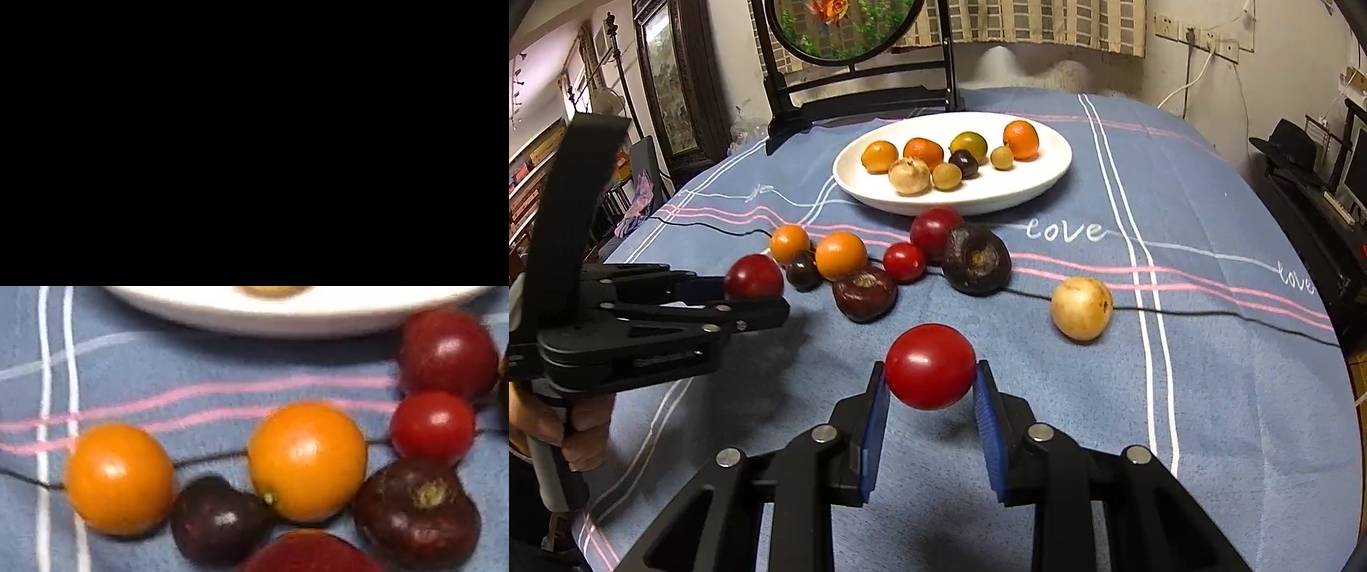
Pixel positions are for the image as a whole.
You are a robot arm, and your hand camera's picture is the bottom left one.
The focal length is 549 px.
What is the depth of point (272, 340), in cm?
23.5
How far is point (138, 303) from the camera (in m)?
0.212
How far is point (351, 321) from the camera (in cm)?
20.7
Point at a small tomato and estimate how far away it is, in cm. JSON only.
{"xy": [433, 427], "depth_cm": 18.4}
